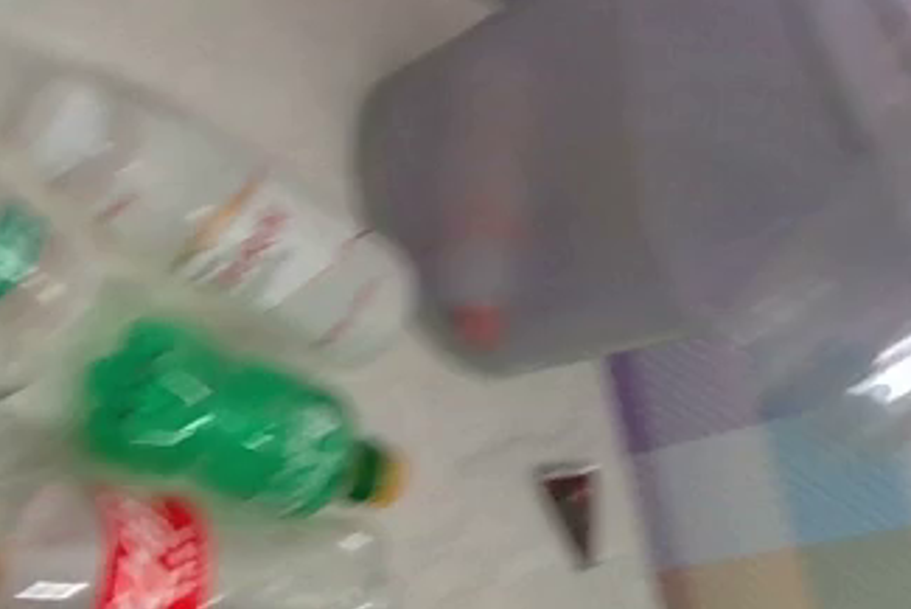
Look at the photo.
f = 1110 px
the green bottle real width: 0.054 meters.
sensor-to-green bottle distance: 0.422 meters.
